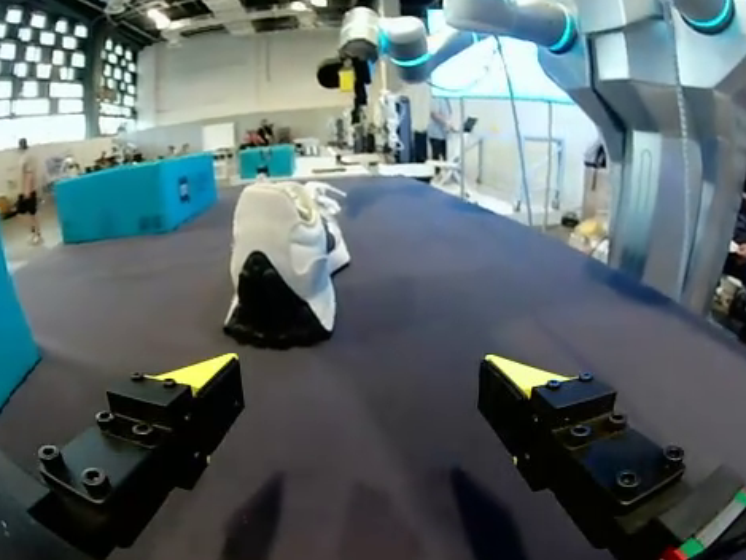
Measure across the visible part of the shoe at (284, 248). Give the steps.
Real size ≈ 12.6 cm
Endpoints: (277, 348), (290, 184)
Size in the image = √((290 - 277)² + (348 - 184)²) = 165 px
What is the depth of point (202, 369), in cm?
9.0
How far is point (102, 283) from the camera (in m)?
0.345
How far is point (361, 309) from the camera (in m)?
0.303
